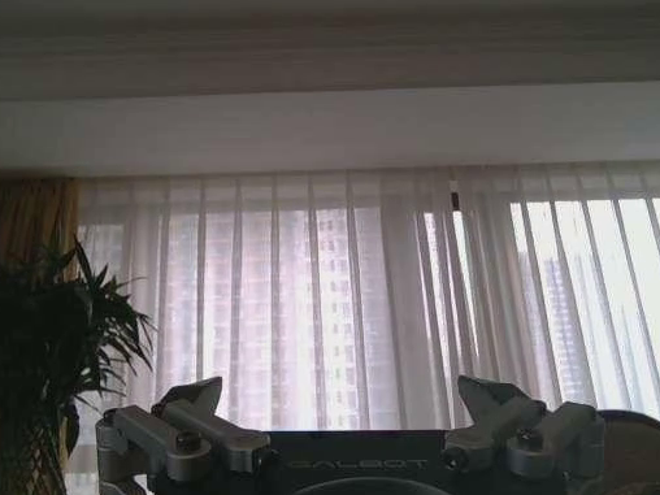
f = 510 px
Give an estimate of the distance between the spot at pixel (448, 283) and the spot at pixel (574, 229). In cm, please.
Estimated: 76.4 centimetres.
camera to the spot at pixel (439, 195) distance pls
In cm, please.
I'd say 275.3 centimetres.
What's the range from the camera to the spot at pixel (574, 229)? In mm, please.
That's 2743 millimetres.
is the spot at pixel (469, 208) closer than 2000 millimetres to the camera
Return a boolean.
false
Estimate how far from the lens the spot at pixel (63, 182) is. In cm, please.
Its depth is about 252.1 centimetres.
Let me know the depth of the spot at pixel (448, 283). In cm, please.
It's roughly 260.0 centimetres from the lens.
